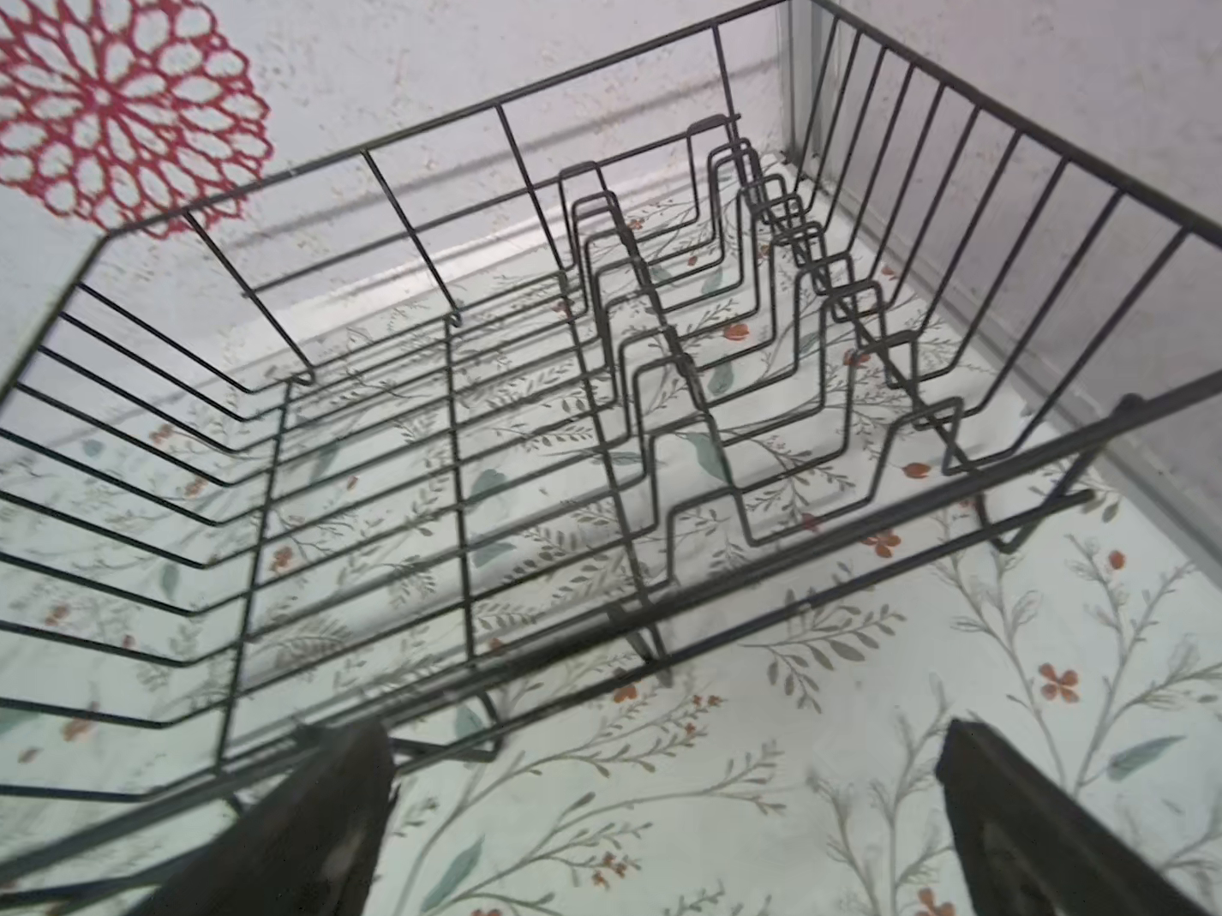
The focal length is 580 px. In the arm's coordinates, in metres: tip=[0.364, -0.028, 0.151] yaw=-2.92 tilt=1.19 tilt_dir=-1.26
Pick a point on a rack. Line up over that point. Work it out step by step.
Rack: pixel (375, 450)
Spot straight below the gripper: (752, 863)
Offset right in the image ≈ -0.212 m
Offset up in the image ≈ 0.202 m
Image right, in the arm's axes = (cos(yaw), sin(yaw)) = (cos(-2.92), sin(-2.92)) = (-0.976, -0.220)
Image up, in the arm's axes = (-sin(yaw), cos(yaw)) = (0.220, -0.976)
Move = offset right × image right + offset up × image up = -0.212 × (-0.976, -0.220) + 0.202 × (0.220, -0.976) = (0.251, -0.151) m
New position = tip + move = (0.364, -0.028) + (0.251, -0.151) = (0.615, -0.179) m
Length of the move = √(0.251² + (-0.151)²) = 0.293 m
Lined up before the move (within 0.02 m)? 0.293 ≥ 0.02, so no
